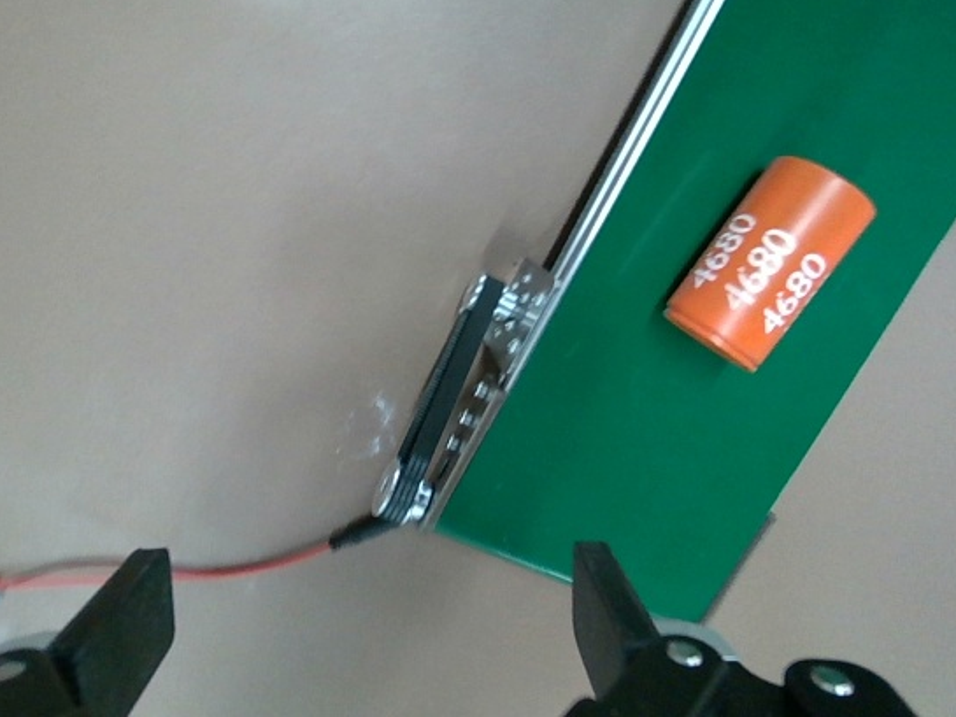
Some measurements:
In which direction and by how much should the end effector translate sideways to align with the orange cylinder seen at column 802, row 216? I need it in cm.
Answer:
right by 16.7 cm
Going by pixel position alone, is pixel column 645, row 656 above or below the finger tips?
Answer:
below
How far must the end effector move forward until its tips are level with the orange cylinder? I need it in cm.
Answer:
around 12.0 cm
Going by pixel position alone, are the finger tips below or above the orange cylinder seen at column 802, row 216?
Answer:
below
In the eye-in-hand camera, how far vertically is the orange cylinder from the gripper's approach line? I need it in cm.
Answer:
up by 8.8 cm
